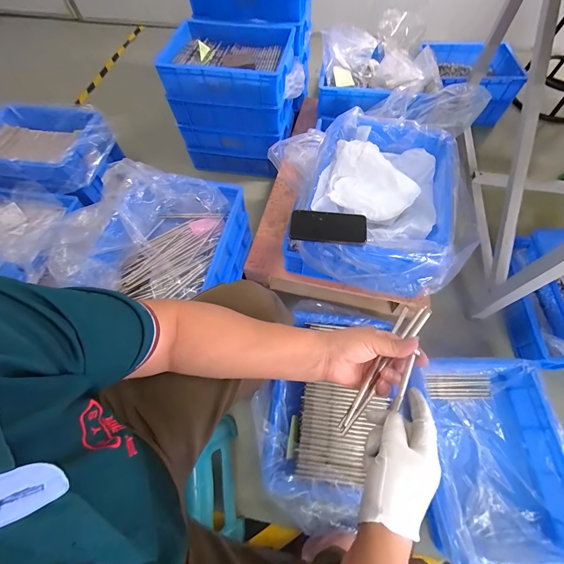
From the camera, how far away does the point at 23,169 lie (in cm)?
103.8

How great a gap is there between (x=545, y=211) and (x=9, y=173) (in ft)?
7.067

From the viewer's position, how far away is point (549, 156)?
1.530m

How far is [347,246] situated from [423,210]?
272 millimetres

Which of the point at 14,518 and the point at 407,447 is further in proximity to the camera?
the point at 407,447

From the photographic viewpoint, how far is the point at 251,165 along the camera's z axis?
1140mm

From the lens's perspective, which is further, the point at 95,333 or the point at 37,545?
the point at 95,333

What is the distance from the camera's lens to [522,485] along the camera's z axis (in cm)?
69.4

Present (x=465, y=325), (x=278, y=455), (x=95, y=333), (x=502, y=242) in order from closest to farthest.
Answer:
(x=95, y=333) → (x=278, y=455) → (x=502, y=242) → (x=465, y=325)

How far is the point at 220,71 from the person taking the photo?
84.0 centimetres

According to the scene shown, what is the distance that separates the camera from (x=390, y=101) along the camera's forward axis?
2.824 feet

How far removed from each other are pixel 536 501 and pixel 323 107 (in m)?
1.265

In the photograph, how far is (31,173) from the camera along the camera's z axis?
1.040 m

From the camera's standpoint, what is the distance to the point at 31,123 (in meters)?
1.185

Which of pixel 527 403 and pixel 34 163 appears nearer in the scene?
pixel 527 403

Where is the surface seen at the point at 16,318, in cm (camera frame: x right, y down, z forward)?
(-17.3, 2.3, 19.3)

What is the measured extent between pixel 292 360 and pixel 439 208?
0.524 meters

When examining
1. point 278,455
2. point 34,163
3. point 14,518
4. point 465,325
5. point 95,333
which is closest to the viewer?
point 14,518

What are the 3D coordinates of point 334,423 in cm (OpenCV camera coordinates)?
(12.9, 33.9, 69.3)

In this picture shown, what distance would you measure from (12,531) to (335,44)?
1.243 metres

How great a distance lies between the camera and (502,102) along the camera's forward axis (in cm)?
116.0

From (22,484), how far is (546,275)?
2.791 ft

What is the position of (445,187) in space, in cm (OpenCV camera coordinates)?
(39.9, -23.1, 66.7)
